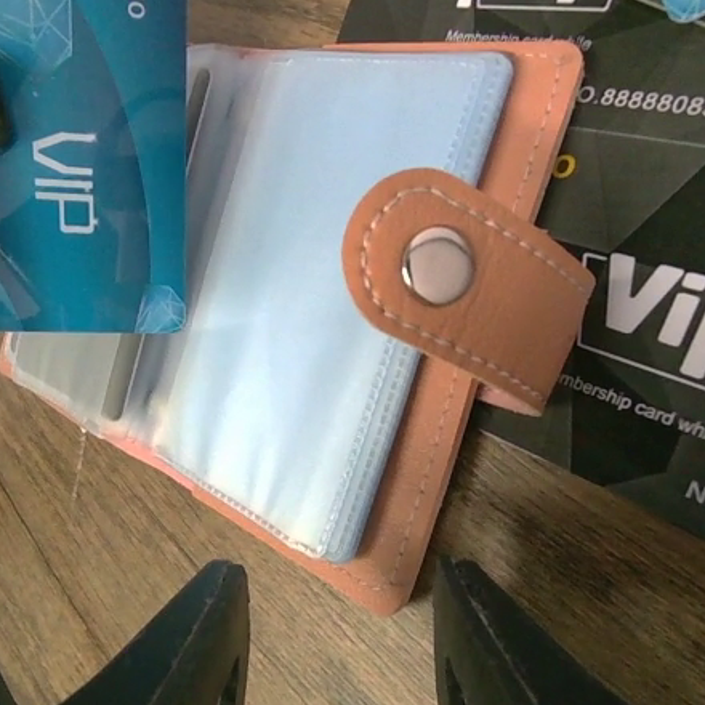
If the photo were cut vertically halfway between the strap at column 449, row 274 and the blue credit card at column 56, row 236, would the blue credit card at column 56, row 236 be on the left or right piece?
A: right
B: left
B
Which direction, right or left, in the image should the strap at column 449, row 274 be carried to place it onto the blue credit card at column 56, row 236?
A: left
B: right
A
